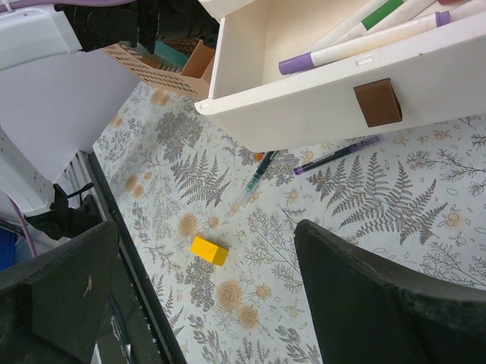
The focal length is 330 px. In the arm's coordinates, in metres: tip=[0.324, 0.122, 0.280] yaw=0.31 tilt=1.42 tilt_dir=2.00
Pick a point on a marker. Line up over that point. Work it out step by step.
Marker: at (304, 62)
Going straight down, the gripper lands at: (374, 304)
Gap right in the picture ≈ 0.037 m (measured parallel to the ground, though from here the point appears left of the landing spot)
Gap up in the picture ≈ 0.152 m
Picture right, in the arm's axes = (cos(yaw), sin(yaw)) = (cos(0.31), sin(0.31)) = (0.952, 0.305)
Picture up, in the arm's axes = (-sin(yaw), cos(yaw)) = (-0.305, 0.952)
Move = gap right · picture right + gap up · picture up = 0.037 · (0.952, 0.305) + 0.152 · (-0.305, 0.952) = (-0.011, 0.156) m
Goal = tip + move = (0.324, 0.122) + (-0.011, 0.156) = (0.313, 0.278) m
Distance to move = √((-0.011)² + 0.156²) = 0.156 m
Lined up already (within 0.02 m)? 0.156 ≥ 0.02, so no
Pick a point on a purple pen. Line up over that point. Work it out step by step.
Purple pen: at (304, 167)
Going straight down, the gripper lands at: (374, 304)
Gap right in the picture ≈ -0.045 m
Gap up in the picture ≈ 0.181 m
Picture right, in the arm's axes = (cos(yaw), sin(yaw)) = (cos(0.31), sin(0.31)) = (0.952, 0.305)
Picture up, in the arm's axes = (-sin(yaw), cos(yaw)) = (-0.305, 0.952)
Move = gap right · picture right + gap up · picture up = -0.045 · (0.952, 0.305) + 0.181 · (-0.305, 0.952) = (-0.098, 0.159) m
Goal = tip + move = (0.324, 0.122) + (-0.098, 0.159) = (0.226, 0.281) m
Distance to move = √((-0.098)² + 0.159²) = 0.187 m
Lined up already (within 0.02 m)? 0.187 ≥ 0.02, so no
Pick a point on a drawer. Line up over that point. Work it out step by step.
Drawer: at (454, 68)
Going straight down, the gripper lands at: (374, 304)
Gap right in the picture ≈ 0.114 m
Gap up in the picture ≈ 0.082 m
Picture right, in the arm's axes = (cos(yaw), sin(yaw)) = (cos(0.31), sin(0.31)) = (0.952, 0.305)
Picture up, in the arm's axes = (-sin(yaw), cos(yaw)) = (-0.305, 0.952)
Move = gap right · picture right + gap up · picture up = 0.114 · (0.952, 0.305) + 0.082 · (-0.305, 0.952) = (0.084, 0.113) m
Goal = tip + move = (0.324, 0.122) + (0.084, 0.113) = (0.408, 0.235) m
Distance to move = √(0.084² + 0.113²) = 0.141 m
Lined up already (within 0.02 m)? 0.141 ≥ 0.02, so no
